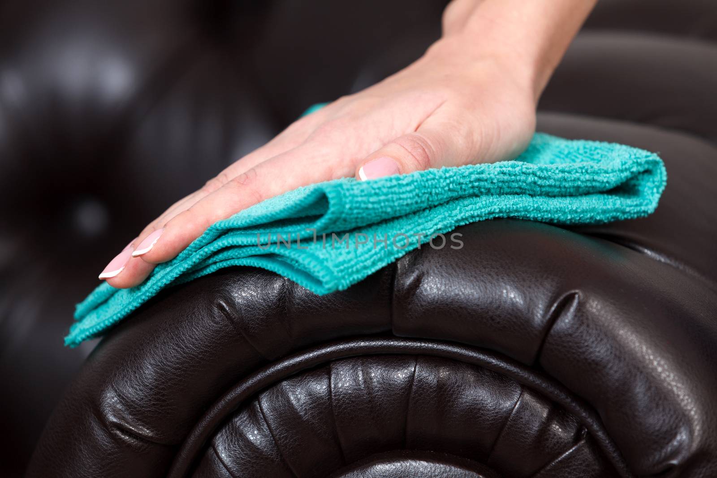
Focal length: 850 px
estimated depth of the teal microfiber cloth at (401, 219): 27.7 centimetres.
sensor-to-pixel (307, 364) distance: 28.7 centimetres.
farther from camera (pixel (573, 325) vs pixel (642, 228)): Pixel (642, 228).
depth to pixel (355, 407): 28.3 centimetres.
